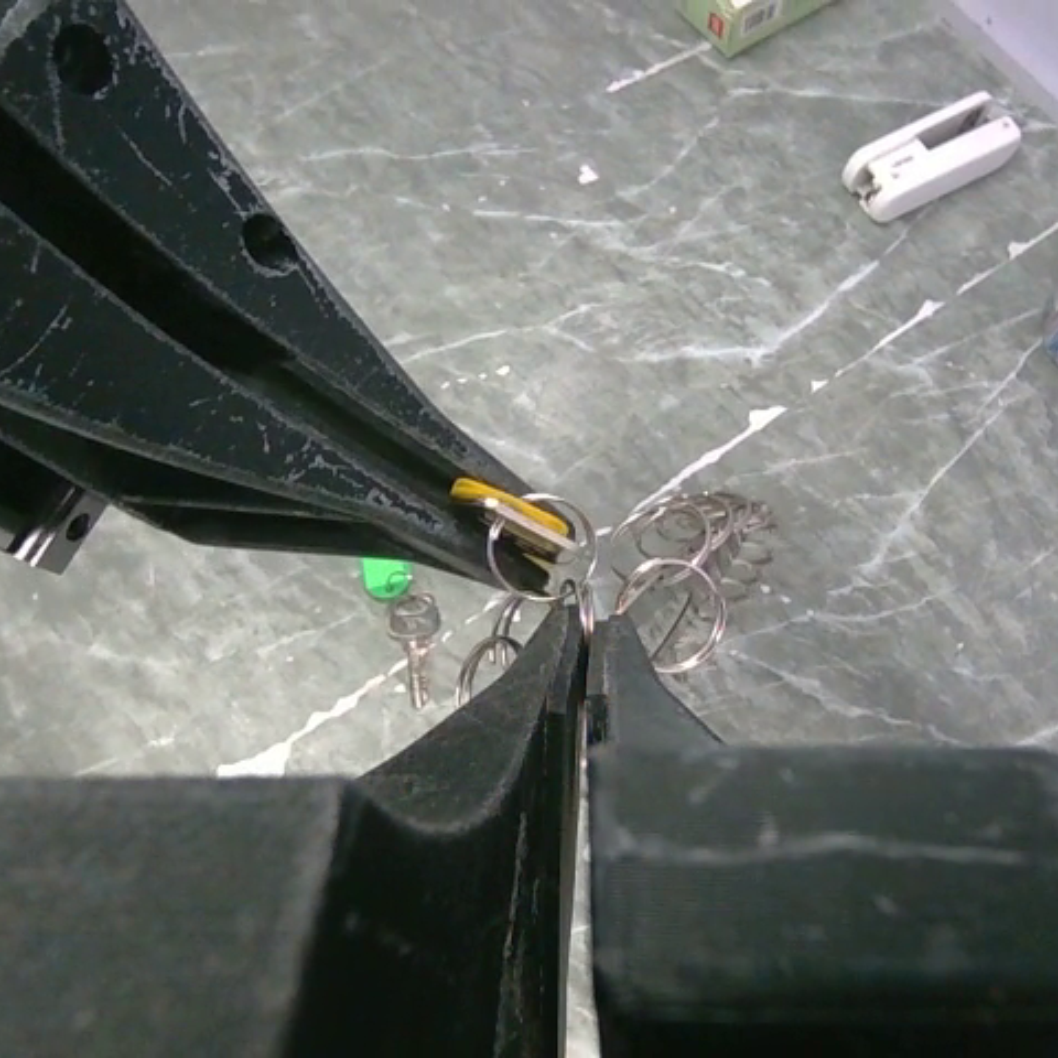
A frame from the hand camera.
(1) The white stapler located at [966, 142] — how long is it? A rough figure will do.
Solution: 4 in.
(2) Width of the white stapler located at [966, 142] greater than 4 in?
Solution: No.
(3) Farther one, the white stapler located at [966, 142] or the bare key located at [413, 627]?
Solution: The white stapler.
